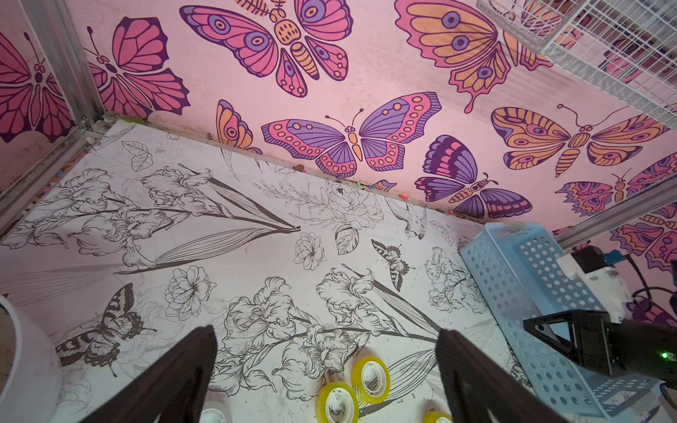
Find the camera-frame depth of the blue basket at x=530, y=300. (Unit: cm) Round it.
39 centimetres
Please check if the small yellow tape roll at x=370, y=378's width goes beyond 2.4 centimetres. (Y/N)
Y
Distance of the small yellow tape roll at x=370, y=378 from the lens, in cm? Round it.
32 centimetres
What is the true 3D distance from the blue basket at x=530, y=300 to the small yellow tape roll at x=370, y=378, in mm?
294 millimetres
